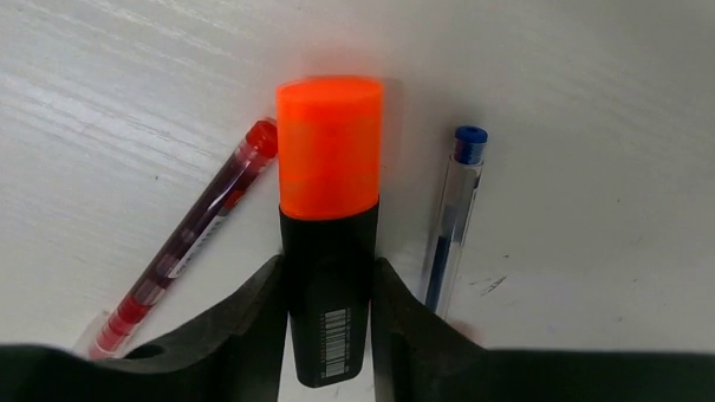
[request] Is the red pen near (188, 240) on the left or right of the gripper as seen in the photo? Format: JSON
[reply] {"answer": "left"}
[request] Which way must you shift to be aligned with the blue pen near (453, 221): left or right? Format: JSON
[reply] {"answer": "right"}
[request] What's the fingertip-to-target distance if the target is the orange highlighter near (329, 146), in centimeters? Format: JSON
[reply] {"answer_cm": 5.3}
